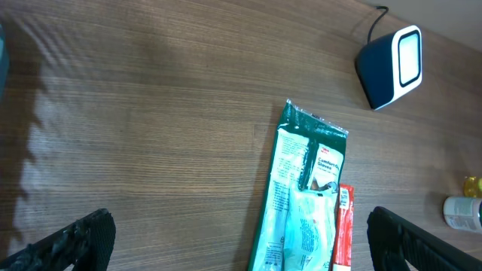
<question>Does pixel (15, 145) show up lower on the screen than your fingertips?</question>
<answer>no</answer>
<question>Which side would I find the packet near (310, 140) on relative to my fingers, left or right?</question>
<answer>right</answer>
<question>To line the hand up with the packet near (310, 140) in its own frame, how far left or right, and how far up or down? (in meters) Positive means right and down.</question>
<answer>[0.104, 0.097]</answer>
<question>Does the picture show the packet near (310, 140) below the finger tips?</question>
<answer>no</answer>
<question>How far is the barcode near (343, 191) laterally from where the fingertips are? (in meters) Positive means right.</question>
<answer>0.164</answer>
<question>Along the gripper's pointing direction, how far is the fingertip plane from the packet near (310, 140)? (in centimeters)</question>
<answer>26.0</answer>
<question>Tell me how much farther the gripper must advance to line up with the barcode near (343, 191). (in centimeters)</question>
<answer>24.4</answer>
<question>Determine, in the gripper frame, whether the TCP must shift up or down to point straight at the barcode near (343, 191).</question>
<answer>down</answer>
